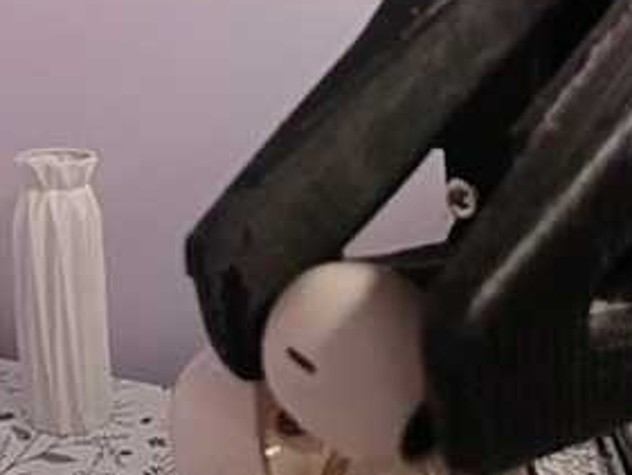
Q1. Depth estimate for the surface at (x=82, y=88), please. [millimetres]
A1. From where the picture was taken, the surface at (x=82, y=88) is about 738 millimetres away.

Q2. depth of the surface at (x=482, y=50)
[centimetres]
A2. The camera sees the surface at (x=482, y=50) at a depth of 8.2 centimetres.

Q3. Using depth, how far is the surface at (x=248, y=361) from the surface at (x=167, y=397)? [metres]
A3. distance from the surface at (x=248, y=361) to the surface at (x=167, y=397) is roughly 0.696 metres

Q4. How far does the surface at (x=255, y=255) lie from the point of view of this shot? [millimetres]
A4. Seen from the camera, the surface at (x=255, y=255) lies at a depth of 63 millimetres.

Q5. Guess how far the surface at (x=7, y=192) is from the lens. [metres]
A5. Seen from the camera, the surface at (x=7, y=192) lies at a depth of 0.781 metres.

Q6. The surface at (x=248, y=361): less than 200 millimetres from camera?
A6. Yes.

